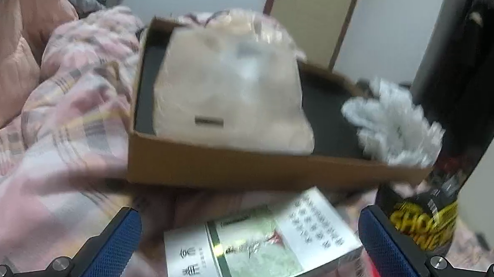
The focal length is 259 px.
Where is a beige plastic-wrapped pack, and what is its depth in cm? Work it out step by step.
Pixel: (234, 87)
Edge pixels: (156, 79), (301, 94)
Span in the image = √((301 − 156)² + (94 − 79)²) = 146 px
True span ≈ 7.8 cm
Depth = focal length × true span ÷ span in the image = 259 × 7.8 ÷ 146 = 13.8 cm
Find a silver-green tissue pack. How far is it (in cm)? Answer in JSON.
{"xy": [259, 251], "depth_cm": 11.8}
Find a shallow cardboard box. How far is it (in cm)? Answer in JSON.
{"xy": [247, 170], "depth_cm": 14.4}
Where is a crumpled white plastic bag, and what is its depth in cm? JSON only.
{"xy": [393, 117], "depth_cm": 24.9}
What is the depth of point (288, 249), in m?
0.12
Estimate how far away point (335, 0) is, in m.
2.18
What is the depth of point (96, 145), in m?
0.14
